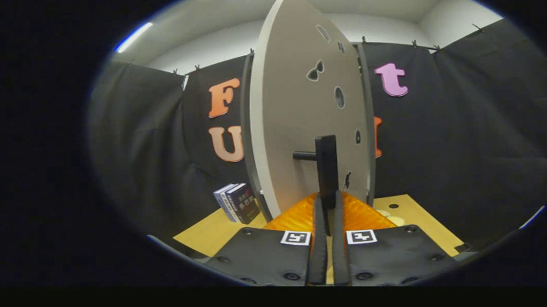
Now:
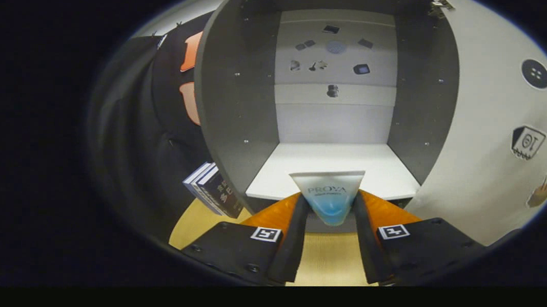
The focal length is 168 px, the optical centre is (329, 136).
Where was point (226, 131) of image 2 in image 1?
[253, 155]
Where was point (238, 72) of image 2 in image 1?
hidden
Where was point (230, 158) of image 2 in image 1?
[254, 169]
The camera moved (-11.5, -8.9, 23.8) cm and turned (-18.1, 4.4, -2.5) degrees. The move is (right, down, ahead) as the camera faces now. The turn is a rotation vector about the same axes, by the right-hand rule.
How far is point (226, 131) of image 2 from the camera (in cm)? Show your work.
In image 1: (253, 155)
Lens distortion: too large to triangulate
Depth by eye ≈ 24.5 cm
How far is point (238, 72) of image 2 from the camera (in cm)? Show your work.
In image 1: hidden, so can't triangulate
Depth by eye ≈ 25.9 cm
